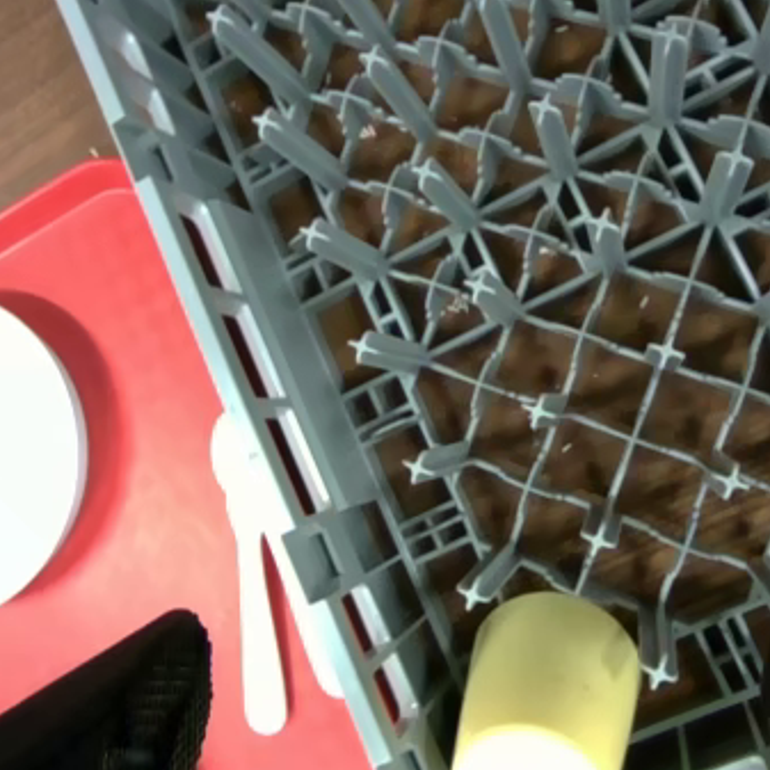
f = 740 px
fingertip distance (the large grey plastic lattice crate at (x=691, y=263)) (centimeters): 29.1
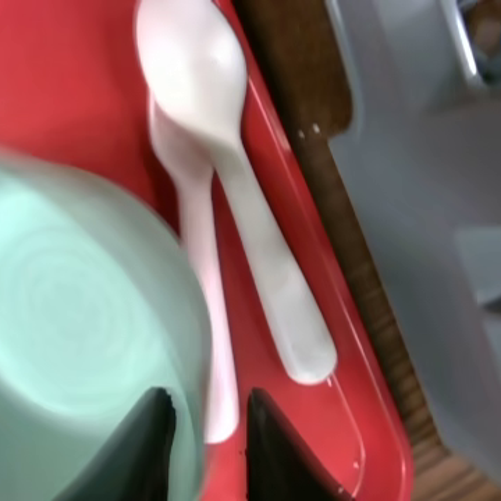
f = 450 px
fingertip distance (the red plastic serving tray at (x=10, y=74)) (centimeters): 13.3
